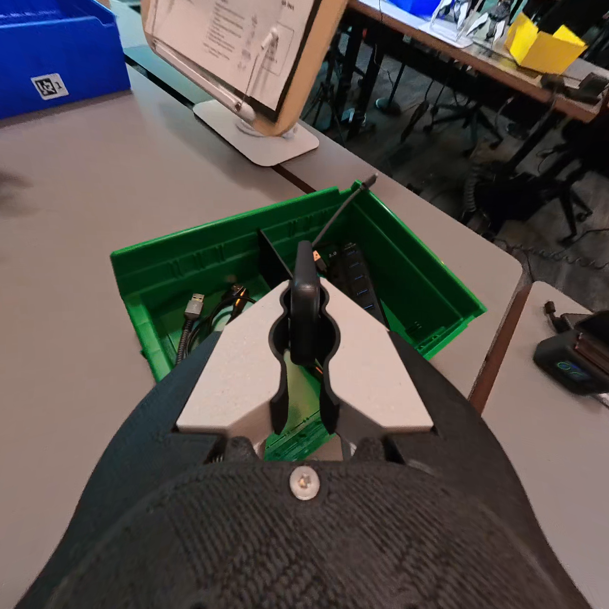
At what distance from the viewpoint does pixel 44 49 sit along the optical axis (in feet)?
1.276

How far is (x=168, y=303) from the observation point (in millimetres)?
287

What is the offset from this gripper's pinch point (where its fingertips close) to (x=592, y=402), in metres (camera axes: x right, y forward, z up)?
(0.392, 0.194, -0.148)

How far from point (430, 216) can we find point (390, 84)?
9.764ft

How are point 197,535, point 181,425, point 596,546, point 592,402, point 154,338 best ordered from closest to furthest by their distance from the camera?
point 197,535, point 181,425, point 154,338, point 596,546, point 592,402

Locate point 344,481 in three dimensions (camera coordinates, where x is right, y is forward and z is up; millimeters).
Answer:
(8, 50, -35)

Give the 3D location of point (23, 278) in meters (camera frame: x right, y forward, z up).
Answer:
(-0.322, 0.293, 0.030)

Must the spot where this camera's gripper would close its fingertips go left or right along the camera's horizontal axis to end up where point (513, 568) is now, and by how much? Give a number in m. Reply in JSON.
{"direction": "right", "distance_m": 0.033}

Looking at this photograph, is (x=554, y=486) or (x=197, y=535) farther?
(x=554, y=486)

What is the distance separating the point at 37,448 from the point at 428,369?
0.326 m

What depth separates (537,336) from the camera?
38.6 cm

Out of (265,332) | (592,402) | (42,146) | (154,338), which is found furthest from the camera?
(42,146)

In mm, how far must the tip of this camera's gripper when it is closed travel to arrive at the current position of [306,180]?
376

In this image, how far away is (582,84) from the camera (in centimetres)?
101.0

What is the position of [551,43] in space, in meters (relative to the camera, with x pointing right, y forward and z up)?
(0.975, 1.008, 1.030)

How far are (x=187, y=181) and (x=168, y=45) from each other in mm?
193

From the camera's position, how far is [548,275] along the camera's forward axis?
5.116ft

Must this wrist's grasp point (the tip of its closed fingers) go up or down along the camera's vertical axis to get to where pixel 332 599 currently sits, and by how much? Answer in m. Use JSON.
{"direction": "down", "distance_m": 0.057}

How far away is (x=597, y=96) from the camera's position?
99.9 cm

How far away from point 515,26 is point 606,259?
62.23 inches

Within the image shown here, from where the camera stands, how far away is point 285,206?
28.0cm

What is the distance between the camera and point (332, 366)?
79 mm

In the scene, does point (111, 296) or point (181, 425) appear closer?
point (181, 425)

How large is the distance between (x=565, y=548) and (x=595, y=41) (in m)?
2.688

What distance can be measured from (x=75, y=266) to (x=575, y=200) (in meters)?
2.689

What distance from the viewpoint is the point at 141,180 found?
0.396 metres

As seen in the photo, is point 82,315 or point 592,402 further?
point 592,402
